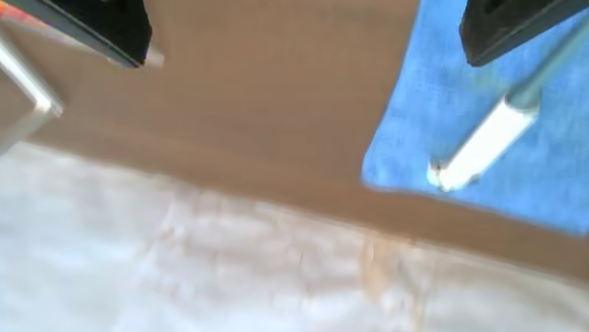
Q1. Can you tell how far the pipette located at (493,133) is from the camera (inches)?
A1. 11.5 inches

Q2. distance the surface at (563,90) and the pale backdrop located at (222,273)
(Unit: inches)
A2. 20.8 inches

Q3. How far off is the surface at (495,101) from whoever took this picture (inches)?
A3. 11.4 inches

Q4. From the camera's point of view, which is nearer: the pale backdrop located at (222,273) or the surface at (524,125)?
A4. the surface at (524,125)

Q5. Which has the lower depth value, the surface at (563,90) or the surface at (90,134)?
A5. the surface at (563,90)

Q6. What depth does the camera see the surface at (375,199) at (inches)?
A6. 19.9 inches

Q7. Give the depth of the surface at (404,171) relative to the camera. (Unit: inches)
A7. 16.3 inches

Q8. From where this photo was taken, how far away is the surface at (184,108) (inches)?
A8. 17.5 inches

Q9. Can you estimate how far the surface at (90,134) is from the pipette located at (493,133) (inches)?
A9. 23.6 inches

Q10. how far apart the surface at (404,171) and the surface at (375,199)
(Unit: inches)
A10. 4.0 inches

